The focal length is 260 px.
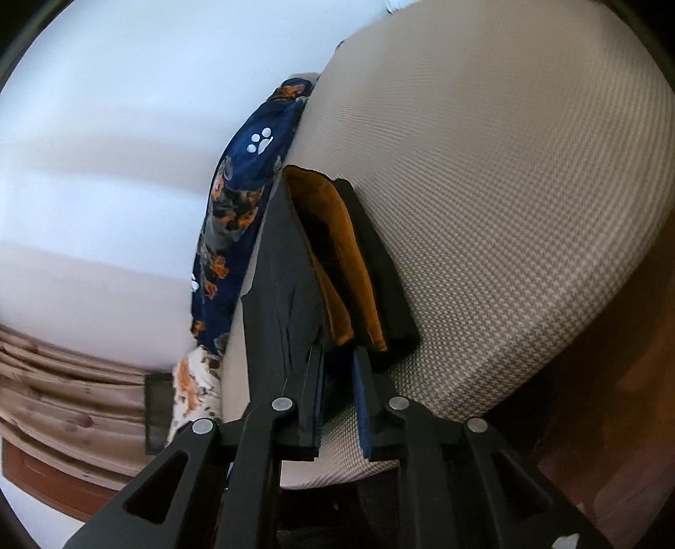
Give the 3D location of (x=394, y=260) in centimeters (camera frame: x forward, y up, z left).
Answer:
(16.3, 1.7, -3.8)

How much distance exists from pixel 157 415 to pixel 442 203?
152.9 centimetres

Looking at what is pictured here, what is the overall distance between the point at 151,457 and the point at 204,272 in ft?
3.410

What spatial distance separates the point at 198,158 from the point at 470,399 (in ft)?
2.626

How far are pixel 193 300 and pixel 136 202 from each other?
43.1 cm

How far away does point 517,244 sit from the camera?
0.293 ft

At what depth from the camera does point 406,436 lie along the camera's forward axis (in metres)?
0.061

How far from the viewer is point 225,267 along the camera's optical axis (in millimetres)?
673

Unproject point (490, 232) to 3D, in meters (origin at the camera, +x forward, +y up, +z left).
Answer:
(0.104, 0.025, -0.072)

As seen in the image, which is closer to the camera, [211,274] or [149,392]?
[211,274]

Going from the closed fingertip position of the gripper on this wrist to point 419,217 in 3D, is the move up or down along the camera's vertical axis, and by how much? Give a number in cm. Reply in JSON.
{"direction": "up", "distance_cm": 8.0}

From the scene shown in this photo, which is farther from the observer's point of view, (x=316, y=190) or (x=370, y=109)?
(x=370, y=109)

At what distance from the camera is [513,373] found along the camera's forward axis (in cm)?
8.0

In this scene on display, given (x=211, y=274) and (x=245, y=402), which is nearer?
(x=245, y=402)

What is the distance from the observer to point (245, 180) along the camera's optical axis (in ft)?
1.789

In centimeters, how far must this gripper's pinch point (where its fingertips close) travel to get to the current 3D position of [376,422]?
6.0

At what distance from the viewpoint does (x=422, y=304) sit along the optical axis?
13.5 centimetres

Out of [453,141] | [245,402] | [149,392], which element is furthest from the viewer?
[149,392]

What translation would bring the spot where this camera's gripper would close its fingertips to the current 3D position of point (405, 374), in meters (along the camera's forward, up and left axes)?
(0.005, -0.011, -0.037)

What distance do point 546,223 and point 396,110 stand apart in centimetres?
17.0

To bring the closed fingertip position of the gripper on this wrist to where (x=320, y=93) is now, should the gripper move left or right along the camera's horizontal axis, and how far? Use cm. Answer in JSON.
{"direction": "left", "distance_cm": 3.2}

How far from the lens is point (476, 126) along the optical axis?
0.370ft

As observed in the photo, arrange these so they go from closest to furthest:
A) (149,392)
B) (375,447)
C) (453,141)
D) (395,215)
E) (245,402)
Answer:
(375,447), (453,141), (395,215), (245,402), (149,392)

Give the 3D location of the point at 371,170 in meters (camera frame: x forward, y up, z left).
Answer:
(0.208, 0.101, -0.031)

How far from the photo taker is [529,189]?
84 mm

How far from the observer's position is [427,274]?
13.6 centimetres

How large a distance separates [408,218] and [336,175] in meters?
0.144
